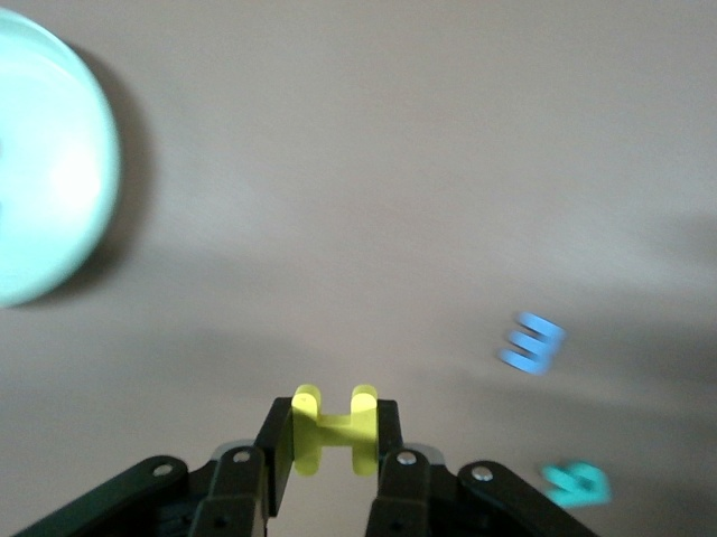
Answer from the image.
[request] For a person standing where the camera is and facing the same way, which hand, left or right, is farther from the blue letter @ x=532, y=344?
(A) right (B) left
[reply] (B)
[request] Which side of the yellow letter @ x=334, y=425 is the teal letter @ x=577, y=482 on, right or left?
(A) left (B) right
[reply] (B)
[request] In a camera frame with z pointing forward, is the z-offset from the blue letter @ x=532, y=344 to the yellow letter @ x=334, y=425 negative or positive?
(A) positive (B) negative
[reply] (B)
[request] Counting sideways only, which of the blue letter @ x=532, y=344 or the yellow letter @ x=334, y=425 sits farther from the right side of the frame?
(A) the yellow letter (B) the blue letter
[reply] (A)
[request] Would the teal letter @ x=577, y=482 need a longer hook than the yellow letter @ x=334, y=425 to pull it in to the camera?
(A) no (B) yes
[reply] (B)
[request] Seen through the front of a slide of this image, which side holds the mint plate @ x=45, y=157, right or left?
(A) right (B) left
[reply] (B)
